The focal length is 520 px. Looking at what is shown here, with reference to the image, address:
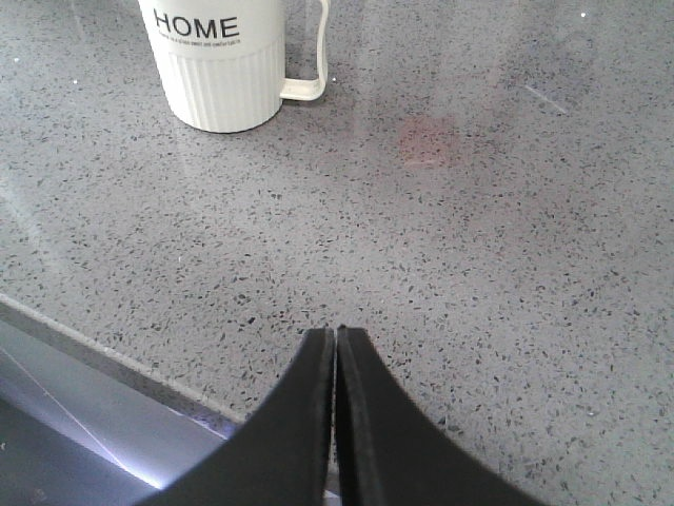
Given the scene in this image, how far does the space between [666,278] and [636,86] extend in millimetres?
173

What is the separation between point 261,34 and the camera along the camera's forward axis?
28.0 cm

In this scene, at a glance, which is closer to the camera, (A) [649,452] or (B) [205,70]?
(A) [649,452]

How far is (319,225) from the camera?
0.279 meters

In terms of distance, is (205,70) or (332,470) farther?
(205,70)

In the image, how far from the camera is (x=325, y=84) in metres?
0.330

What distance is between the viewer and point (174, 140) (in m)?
0.313

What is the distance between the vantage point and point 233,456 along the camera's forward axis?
6.6 centimetres

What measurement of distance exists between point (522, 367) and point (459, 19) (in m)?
0.298

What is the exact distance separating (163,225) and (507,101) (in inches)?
9.47

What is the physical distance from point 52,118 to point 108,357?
17.3cm

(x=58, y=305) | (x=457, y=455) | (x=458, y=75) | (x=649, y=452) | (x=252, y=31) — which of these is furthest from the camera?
(x=458, y=75)

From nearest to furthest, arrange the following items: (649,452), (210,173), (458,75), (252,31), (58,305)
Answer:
(649,452) < (58,305) < (252,31) < (210,173) < (458,75)

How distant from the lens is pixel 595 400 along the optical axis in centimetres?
22.4

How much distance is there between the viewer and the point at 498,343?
0.238 meters

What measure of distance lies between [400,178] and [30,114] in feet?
0.757

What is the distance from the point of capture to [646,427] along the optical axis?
0.218 meters

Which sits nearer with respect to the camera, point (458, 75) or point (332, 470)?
point (332, 470)

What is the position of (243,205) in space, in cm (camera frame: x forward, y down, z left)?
(28.5, -2.0, 4.9)

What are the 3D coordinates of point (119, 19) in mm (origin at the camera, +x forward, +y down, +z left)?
(384, -162, 157)

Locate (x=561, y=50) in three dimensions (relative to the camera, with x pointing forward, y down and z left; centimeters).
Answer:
(39.7, -14.5, -17.3)

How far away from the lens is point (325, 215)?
0.931 ft

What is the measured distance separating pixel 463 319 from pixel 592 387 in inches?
2.37
